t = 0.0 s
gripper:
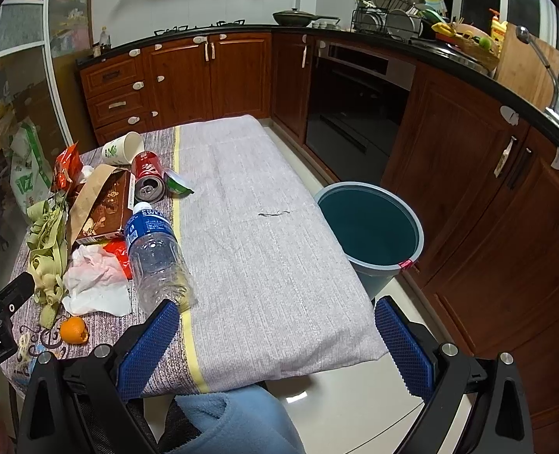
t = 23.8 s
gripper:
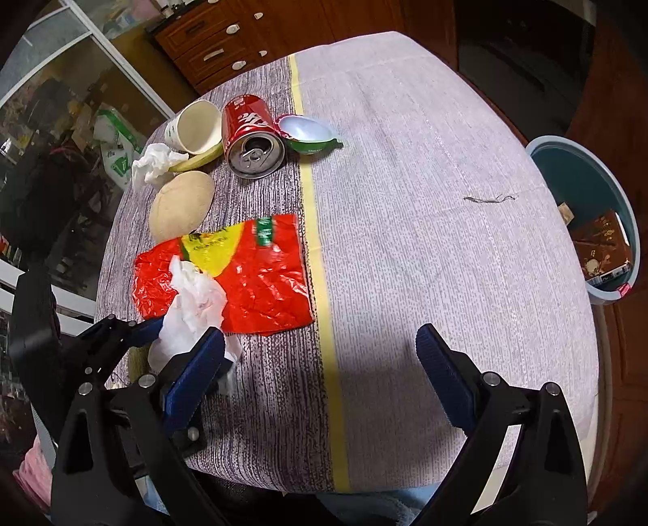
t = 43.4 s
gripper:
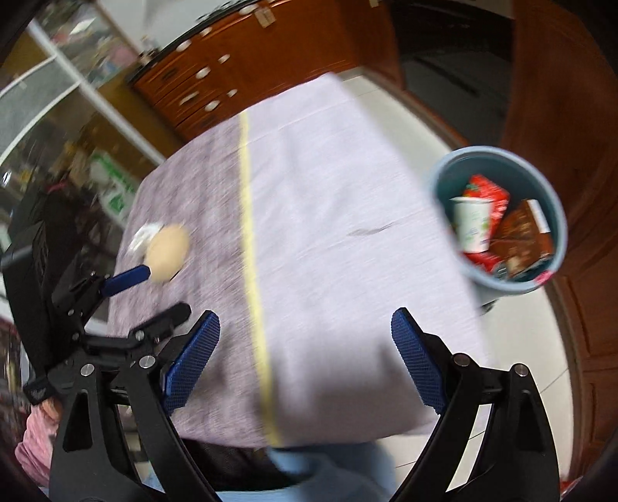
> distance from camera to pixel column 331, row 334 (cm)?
20.3
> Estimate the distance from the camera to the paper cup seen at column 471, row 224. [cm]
29.1
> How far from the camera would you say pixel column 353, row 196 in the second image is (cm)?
19.1
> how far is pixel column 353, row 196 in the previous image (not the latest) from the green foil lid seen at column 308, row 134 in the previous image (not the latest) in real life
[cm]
7.6
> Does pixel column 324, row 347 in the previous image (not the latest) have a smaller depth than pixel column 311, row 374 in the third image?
Yep
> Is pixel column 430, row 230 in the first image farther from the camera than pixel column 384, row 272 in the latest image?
Yep
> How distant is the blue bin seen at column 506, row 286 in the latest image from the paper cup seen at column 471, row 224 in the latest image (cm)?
12.3
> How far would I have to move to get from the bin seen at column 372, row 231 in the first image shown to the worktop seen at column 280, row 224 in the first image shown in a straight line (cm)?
31.9
